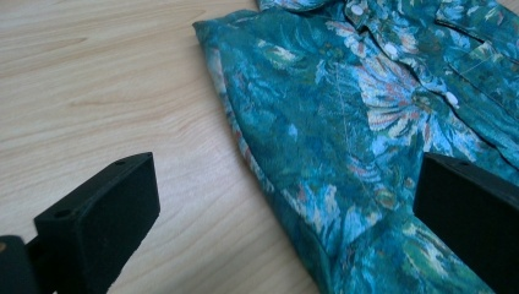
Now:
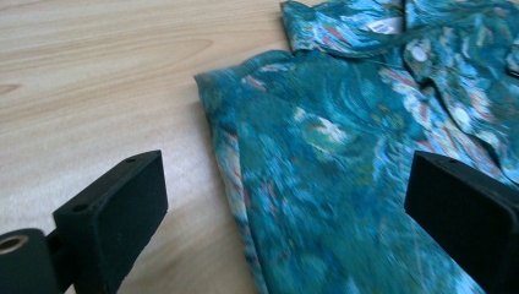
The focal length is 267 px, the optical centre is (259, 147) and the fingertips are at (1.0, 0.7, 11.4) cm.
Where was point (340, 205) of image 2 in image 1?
[289, 91]
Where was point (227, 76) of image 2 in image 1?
[213, 21]
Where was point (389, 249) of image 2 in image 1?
[324, 118]
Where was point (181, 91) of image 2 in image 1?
[185, 39]
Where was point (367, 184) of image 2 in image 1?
[310, 84]
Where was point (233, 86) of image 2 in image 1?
[216, 24]
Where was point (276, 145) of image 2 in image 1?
[244, 55]
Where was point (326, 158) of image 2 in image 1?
[279, 67]
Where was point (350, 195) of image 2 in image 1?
[297, 88]
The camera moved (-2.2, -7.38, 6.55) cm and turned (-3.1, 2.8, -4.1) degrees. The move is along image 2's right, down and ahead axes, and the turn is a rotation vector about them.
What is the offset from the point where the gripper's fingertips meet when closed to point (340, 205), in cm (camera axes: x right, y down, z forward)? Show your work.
Match in image 1: (289, 91)
Lens distortion: small
With the camera's turn undone = (289, 91) rotated by (3.1, -2.8, 4.1) degrees = (281, 78)
Disparity in y = 78 − 205 = -127 px
Pixels from centre = 78 − 147 = -69 px
Depth = (focal length × move down − pixels from centre × move ahead) / disparity = (267 × (-7.38) − (-69) × 6.55) / (-127) = (-1970.46 − (-451.95)) / (-127) = -1518.51 / (-127) = 12.0 cm
Right of the camera = (x − centre x) × depth / focal length = (340 − 259) × 12.0 / 267 = 3.6 cm
Down from the camera = (y − centre y) × depth / focal length = (205 − 147) × 12.0 / 267 = 2.6 cm
From the fingertips = (right, down, depth) − fingertips = (3.6, 2.6, 12.0) − (1.0, 0.7, 11.4) = (2.6, 1.9, 0.6) cm
Would closing now pinch that exact spot? no
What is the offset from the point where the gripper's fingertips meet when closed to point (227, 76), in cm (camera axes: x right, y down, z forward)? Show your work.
Match in image 1: (213, 21)
Lens distortion: small
With the camera's turn undone = (213, 21) rotated by (3.1, -2.8, 4.1) degrees = (208, -2)
Disparity in y = -2 − 76 = -78 px
Pixels from centre = -2 − 147 = -149 px
Depth = (focal length × move down − pixels from centre × move ahead) / disparity = (267 × (-7.38) − (-149) × 6.55) / (-78) = (-1970.46 − (-975.95)) / (-78) = -994.51 / (-78) = 12.8 cm
Right of the camera = (x − centre x) × depth / focal length = (227 − 259) × 12.8 / 267 = -1.5 cm
Down from the camera = (y − centre y) × depth / focal length = (76 − 147) × 12.8 / 267 = -3.4 cm
From the fingertips = (right, down, depth) − fingertips = (-1.5, -3.4, 12.8) − (1.0, 0.7, 11.4) = (-2.5, -4.1, 1.4) cm
Would closing now pinch that exact spot? no
